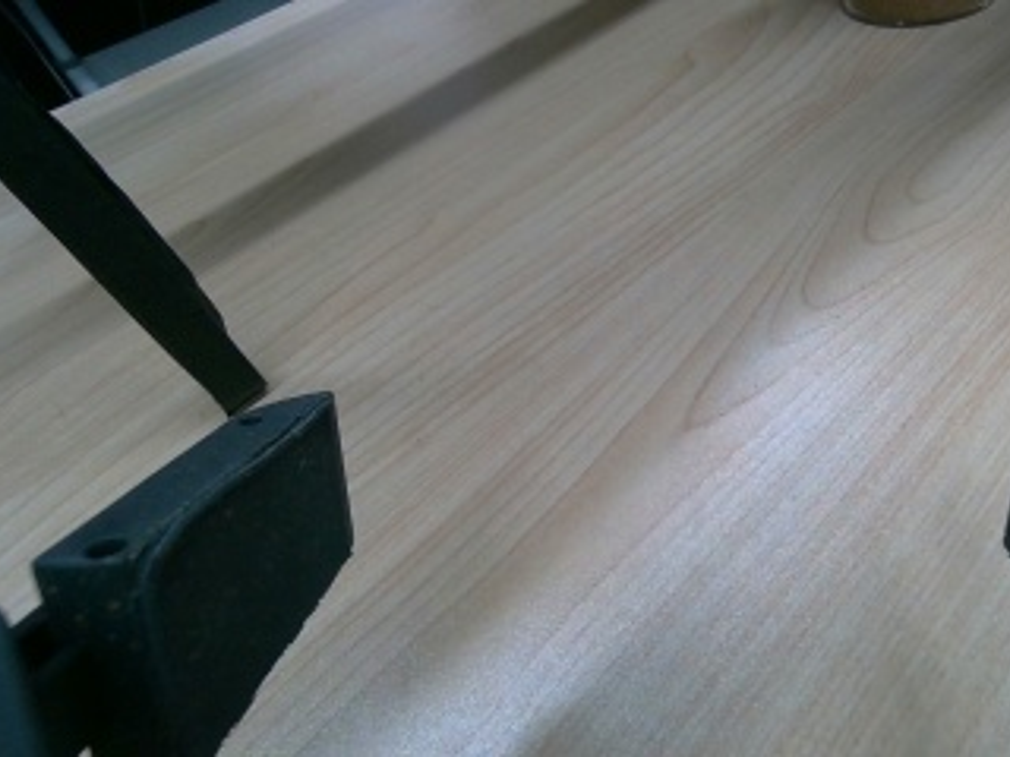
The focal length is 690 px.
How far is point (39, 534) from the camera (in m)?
0.166
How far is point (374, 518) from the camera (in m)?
0.150
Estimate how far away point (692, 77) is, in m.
0.265
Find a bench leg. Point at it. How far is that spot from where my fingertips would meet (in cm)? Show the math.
Where the fingertips would meet: pixel (669, 419), depth ≈ 11.2 cm
Bench leg: pixel (96, 238), depth ≈ 14.0 cm
Ahead = object depth - fingertip depth = 14.0 - 11.2 = 2.8 cm
Right of the fingertips ≈ -11.5 cm
Down from the fingertips ≈ -3.6 cm
Straight-line distance = √(ahead² + right² + down²) = √(2.8² + (-11.5)² + (-3.6)²) = 12.4 cm
